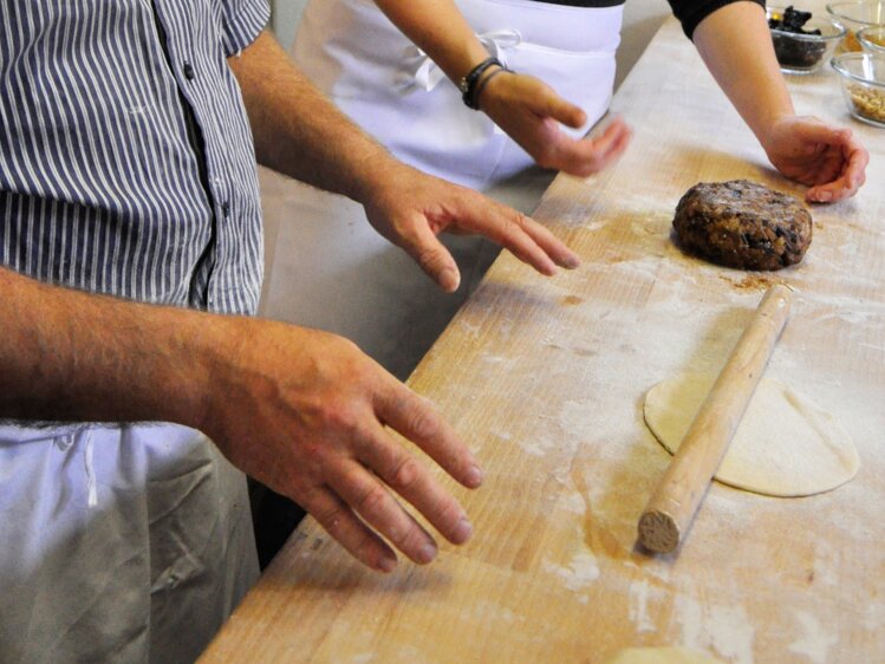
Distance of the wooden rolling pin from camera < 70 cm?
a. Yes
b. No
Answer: b.
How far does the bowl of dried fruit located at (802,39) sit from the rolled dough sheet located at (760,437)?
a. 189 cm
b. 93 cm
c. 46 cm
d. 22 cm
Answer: b.
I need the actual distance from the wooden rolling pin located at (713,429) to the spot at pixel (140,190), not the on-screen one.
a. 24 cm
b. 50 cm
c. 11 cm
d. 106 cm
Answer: b.
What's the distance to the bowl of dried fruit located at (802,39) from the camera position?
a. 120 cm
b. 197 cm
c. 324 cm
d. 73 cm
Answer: b.
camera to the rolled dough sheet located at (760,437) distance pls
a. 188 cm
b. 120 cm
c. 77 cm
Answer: b.
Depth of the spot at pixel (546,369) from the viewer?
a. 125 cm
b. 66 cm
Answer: a.
